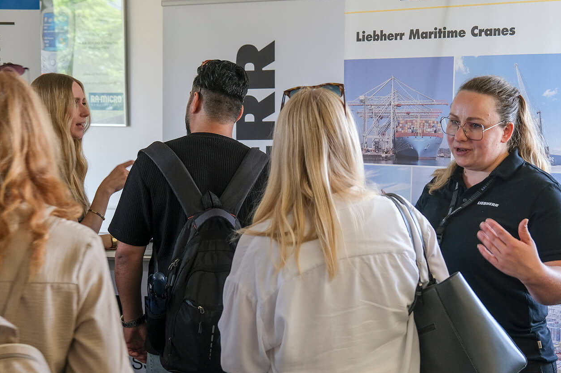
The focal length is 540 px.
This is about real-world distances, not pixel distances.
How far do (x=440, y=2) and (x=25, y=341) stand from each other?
2.26 m

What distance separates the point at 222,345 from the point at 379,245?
0.46 m

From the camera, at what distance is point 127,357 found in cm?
114

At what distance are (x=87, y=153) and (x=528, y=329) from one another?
3790mm

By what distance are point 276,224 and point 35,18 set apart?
2497mm

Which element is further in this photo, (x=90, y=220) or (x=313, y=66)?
(x=313, y=66)

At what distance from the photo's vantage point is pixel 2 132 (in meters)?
0.98

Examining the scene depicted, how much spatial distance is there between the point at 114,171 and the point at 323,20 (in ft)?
6.65

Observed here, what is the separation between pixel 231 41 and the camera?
3.81m

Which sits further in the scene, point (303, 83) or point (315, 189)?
point (303, 83)

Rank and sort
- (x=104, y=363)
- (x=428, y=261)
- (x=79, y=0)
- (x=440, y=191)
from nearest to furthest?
(x=104, y=363) < (x=428, y=261) < (x=440, y=191) < (x=79, y=0)

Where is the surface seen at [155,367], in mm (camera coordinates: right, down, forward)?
(-405, 586, 1741)

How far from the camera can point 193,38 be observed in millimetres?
3832

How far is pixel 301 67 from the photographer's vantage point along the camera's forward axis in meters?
3.70

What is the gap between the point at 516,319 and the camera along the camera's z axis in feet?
5.52

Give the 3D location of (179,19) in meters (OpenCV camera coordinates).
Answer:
(-0.72, -1.20, 3.83)

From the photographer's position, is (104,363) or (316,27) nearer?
(104,363)

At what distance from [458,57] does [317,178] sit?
5.35 ft

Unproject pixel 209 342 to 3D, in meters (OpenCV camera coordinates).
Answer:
(-0.20, 0.44, 1.53)

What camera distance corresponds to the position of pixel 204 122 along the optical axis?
180cm

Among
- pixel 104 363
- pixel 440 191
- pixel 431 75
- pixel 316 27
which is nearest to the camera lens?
pixel 104 363

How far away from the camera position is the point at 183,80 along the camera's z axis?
3.88m

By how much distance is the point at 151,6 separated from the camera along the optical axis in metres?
4.30
